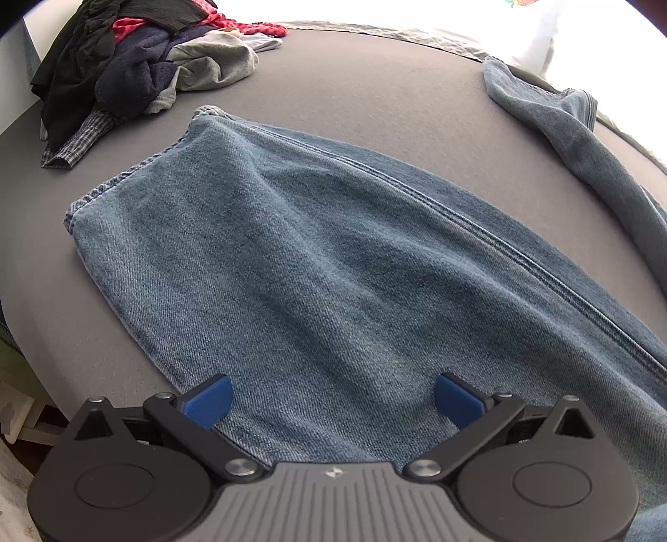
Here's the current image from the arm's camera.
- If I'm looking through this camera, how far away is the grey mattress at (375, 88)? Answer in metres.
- Around 0.310 m
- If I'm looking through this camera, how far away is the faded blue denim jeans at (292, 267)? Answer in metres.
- Around 0.163 m
